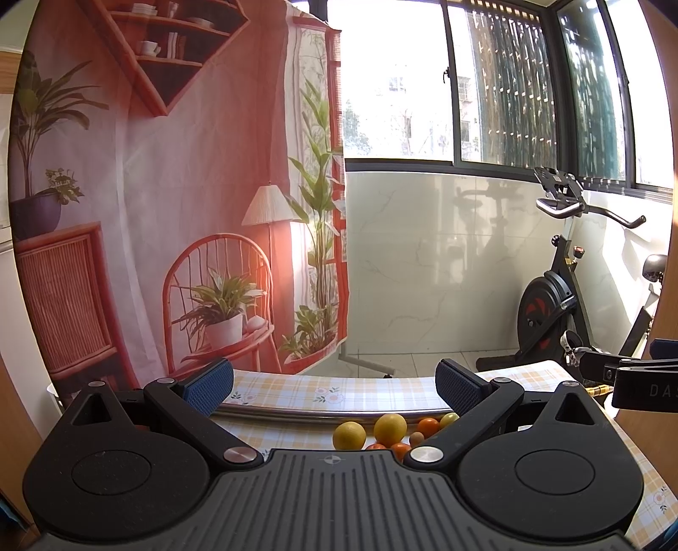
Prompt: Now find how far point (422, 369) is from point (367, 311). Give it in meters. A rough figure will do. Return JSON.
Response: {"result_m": 0.42}

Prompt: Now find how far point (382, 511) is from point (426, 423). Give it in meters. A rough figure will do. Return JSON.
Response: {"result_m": 0.53}

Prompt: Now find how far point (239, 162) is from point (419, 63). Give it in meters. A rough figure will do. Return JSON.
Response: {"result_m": 1.25}

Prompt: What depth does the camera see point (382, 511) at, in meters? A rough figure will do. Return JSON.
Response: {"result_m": 0.05}

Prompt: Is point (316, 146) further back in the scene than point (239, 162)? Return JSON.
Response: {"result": true}

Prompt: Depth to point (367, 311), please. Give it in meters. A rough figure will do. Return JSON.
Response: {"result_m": 1.65}

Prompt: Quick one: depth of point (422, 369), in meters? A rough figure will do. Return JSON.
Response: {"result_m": 1.58}

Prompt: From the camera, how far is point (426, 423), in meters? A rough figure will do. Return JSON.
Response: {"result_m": 0.51}

